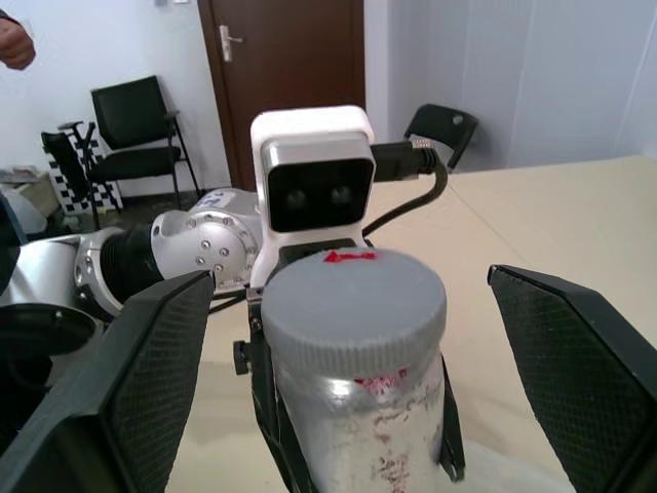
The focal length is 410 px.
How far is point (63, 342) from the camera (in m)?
0.254
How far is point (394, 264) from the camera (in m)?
0.109
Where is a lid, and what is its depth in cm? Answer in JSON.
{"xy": [350, 312], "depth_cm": 9.1}
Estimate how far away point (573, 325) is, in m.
0.072
